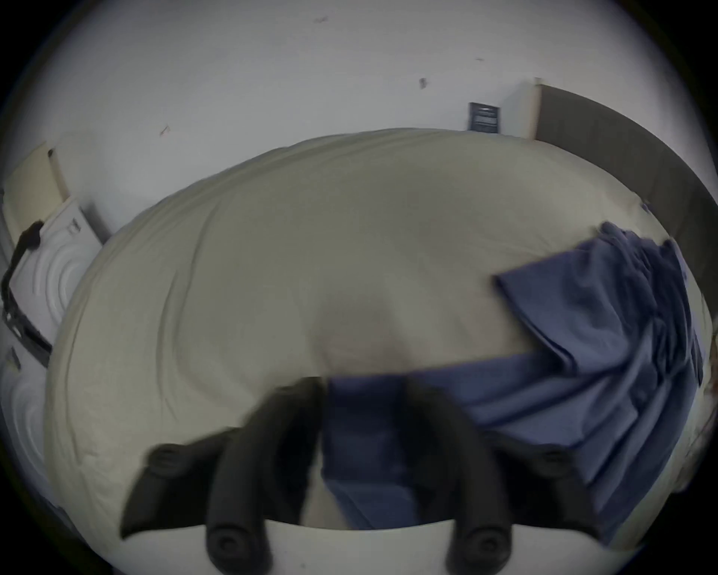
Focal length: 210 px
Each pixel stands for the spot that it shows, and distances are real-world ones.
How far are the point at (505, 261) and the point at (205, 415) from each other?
25.0 cm.
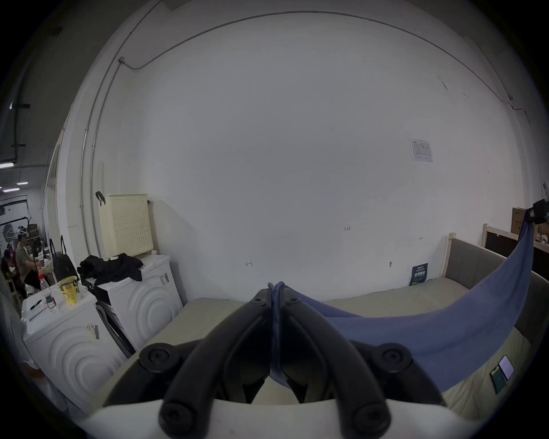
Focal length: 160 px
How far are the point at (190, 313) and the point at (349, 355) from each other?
111.9 cm.
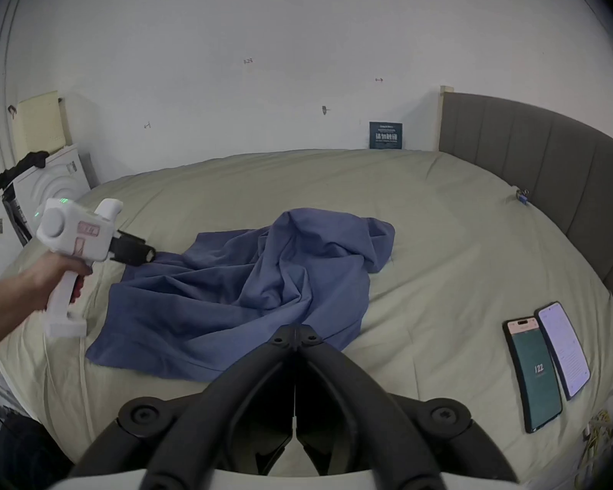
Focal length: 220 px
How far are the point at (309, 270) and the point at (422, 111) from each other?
109.9 cm.
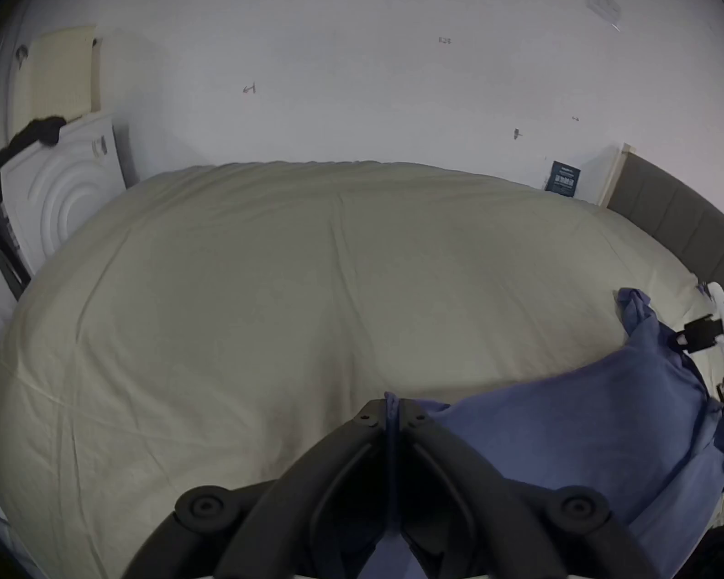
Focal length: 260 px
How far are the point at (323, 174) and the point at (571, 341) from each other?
65.7 cm.
